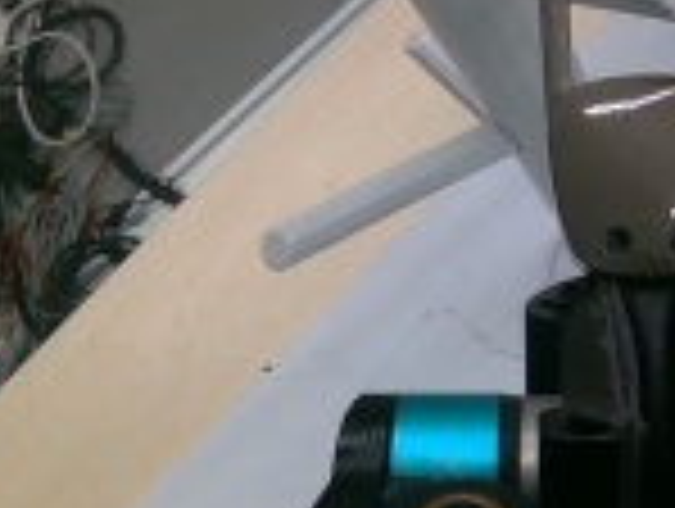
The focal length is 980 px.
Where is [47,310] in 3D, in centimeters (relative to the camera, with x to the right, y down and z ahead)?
(-32.2, 6.8, 121.7)

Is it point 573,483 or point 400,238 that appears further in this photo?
point 400,238

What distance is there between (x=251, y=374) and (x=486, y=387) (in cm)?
9.4

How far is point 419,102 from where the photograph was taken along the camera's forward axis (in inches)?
14.95

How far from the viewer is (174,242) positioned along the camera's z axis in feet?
1.322

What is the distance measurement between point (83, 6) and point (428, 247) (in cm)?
112.3

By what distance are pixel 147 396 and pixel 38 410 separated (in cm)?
4.7

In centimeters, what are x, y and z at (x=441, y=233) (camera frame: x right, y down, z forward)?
(3.6, -0.7, 33.7)

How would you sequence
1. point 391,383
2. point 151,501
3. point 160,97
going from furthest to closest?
point 160,97 > point 151,501 > point 391,383

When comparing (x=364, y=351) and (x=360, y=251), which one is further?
(x=360, y=251)

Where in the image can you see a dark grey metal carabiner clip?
[645, 165]

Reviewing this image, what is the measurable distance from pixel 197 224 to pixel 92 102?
94.0 centimetres

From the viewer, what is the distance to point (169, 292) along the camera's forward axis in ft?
1.299

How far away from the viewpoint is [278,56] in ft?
4.007

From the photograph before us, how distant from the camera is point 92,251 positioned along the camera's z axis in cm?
122.1

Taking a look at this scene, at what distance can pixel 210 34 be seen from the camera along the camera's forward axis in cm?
127.0

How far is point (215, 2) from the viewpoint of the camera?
128.6 cm

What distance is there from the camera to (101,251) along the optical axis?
1.215 meters
